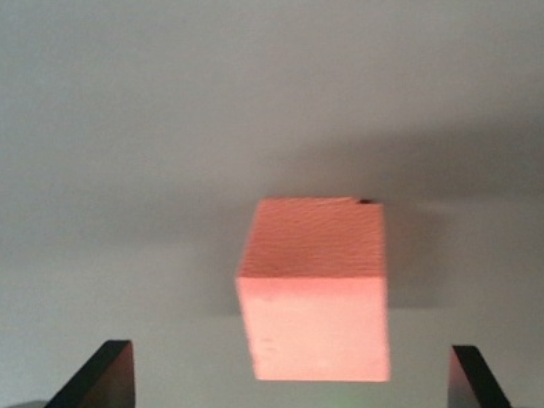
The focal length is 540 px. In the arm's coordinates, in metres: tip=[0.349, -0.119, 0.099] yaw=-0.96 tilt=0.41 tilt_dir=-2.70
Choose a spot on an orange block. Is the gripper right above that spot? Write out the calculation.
Orange block: pixel (315, 291)
Where the gripper would land: (317, 200)
Gap right in the picture ≈ 0.003 m
Gap up in the picture ≈ -0.013 m
Picture right, in the arm's axes = (cos(yaw), sin(yaw)) = (cos(-0.96), sin(-0.96)) = (0.574, -0.819)
Picture up, in the arm's axes = (-sin(yaw), cos(yaw)) = (0.819, 0.574)
Move = gap right × picture right + gap up × picture up = 0.003 × (0.574, -0.819) + (-0.013) × (0.819, 0.574) = (-0.009, -0.010) m
New position = tip + move = (0.349, -0.119) + (-0.009, -0.010) = (0.340, -0.129) m
Length of the move = √((-0.009)² + (-0.010)²) = 0.013 m
Lined up (within 0.02 m)? 0.013 < 0.02, so yes
